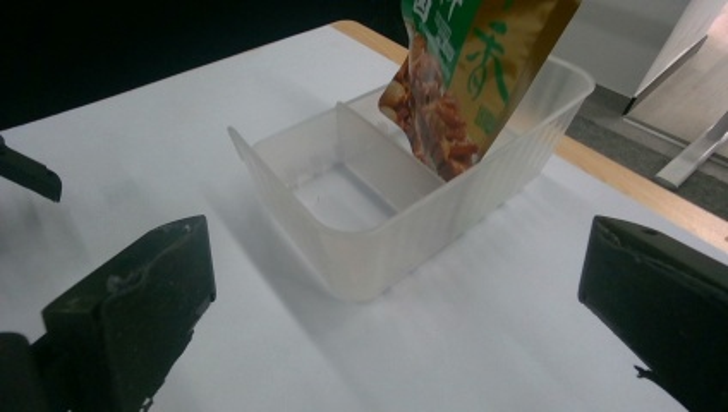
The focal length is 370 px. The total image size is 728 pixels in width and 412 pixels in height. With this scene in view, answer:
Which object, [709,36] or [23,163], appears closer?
[23,163]

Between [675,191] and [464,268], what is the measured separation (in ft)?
4.236

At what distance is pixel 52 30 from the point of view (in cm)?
90.2

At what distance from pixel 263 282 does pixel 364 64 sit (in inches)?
12.33

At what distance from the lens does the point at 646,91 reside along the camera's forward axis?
1.469m

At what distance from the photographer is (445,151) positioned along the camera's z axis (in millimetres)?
250

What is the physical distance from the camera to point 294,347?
9.12 inches

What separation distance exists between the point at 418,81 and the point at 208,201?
19.5 cm

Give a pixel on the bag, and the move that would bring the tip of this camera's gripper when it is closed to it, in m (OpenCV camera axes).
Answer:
[464,78], offset (0.049, -0.082, 0.100)

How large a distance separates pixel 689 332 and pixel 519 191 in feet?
0.874

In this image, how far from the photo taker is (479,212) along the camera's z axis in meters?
0.272

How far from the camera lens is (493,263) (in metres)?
0.270

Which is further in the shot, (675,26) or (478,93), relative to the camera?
(675,26)

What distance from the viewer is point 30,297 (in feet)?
0.833

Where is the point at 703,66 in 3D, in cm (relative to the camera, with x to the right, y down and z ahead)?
(153.4, -63.4, 167.0)

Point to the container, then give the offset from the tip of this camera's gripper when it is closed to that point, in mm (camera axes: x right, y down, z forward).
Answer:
(387, 232), offset (3, 4, 72)

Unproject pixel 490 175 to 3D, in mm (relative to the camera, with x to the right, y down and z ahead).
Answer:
(79, -19, 231)

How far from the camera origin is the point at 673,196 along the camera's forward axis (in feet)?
1.095

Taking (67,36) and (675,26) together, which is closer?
(67,36)
